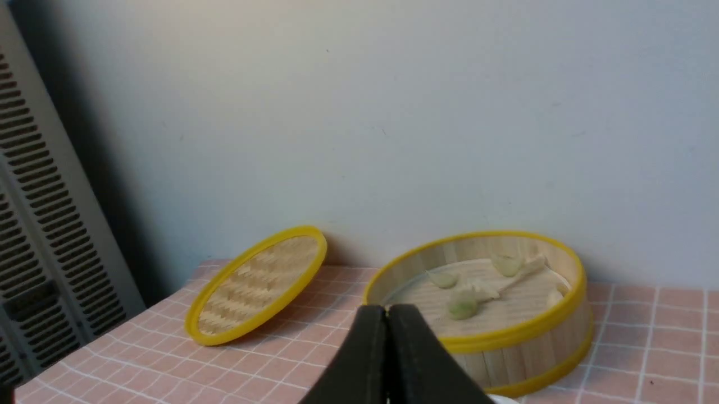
> What's the distance from my viewpoint to the point at <32, 128>? Report lengths in centimetres.
105.6
> What's the distance from my viewpoint to the point at <52, 249>? Report lengths in centimetres.
108.1
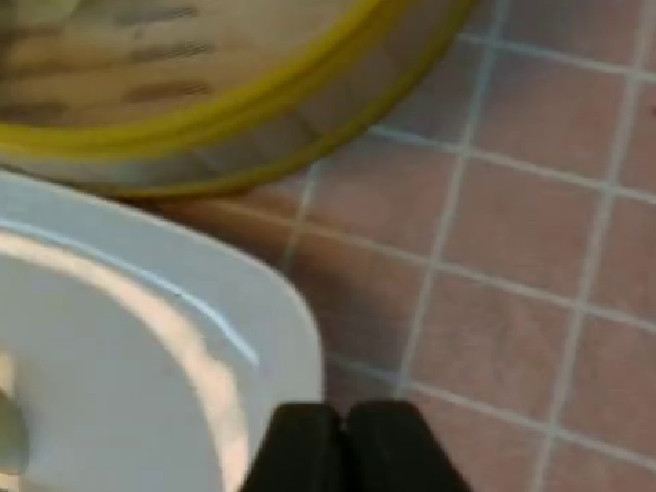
> What's the distance from my viewpoint to the point at <401, 175>? Report lengths in centimetres.
42.1
> What's the distance from my viewpoint to the point at <157, 434>? Report lengths in centimetres.
41.1
